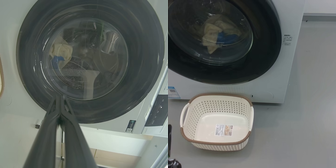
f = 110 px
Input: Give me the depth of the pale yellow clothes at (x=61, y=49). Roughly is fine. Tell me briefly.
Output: About 18 inches.
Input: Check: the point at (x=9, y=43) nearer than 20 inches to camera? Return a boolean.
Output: True
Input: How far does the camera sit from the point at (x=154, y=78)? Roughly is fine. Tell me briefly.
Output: I'd say 16 inches.
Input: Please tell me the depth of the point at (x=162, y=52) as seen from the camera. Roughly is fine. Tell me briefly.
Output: Roughly 15 inches from the viewpoint.
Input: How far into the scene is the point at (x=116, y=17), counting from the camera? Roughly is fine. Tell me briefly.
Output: Looks like 14 inches.
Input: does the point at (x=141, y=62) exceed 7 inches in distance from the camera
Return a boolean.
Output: True
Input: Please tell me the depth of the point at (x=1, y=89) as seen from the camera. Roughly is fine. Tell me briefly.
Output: Depth: 16 inches.
